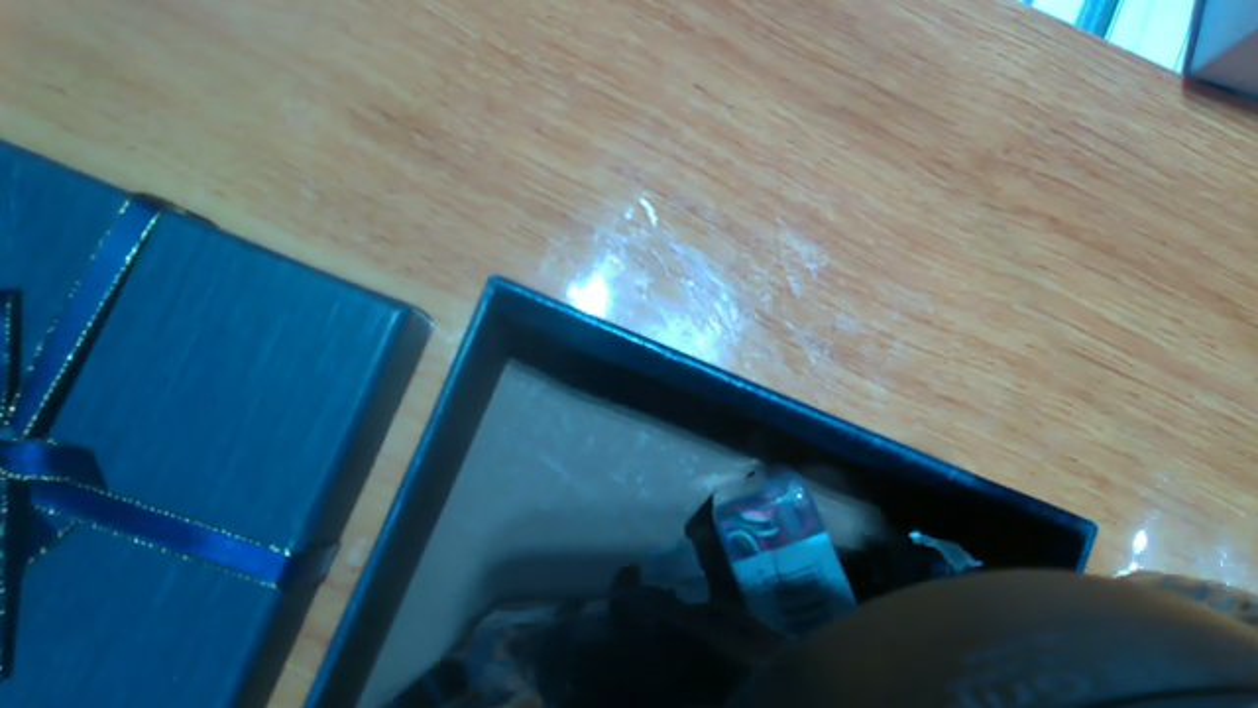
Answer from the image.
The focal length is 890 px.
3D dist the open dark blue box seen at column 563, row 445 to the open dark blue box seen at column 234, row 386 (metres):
0.089
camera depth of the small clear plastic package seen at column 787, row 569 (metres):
0.212
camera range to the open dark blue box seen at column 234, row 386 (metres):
0.228
